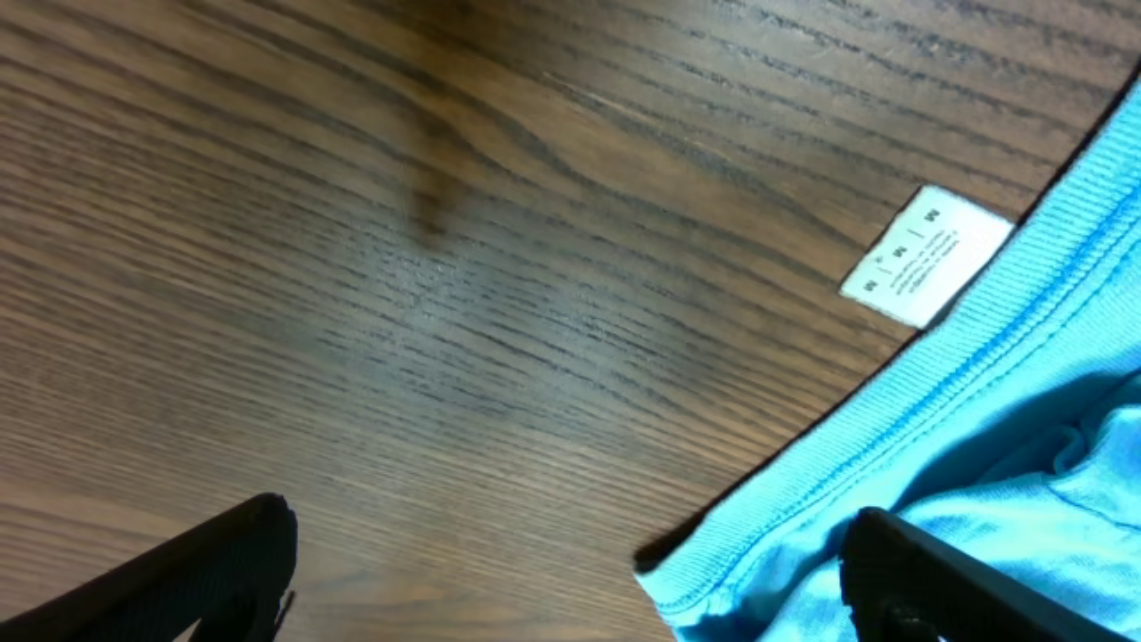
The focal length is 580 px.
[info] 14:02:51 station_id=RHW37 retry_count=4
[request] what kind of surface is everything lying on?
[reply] it's a brown surface with a visible wood grain.
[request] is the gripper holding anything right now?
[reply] no, its fingers are open with nothing gripped between them.
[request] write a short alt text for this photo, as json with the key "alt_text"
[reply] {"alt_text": "a bright blue piece of fabric with a white tag on a dark brown wood-grain surface, with two black gripper fingers at the bottom edge"}
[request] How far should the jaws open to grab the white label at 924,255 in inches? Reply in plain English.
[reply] Something like 1.1 inches.
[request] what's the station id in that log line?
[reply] RHW37
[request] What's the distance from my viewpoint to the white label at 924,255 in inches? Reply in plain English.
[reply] The camera is 4.6 inches from the white label at 924,255.
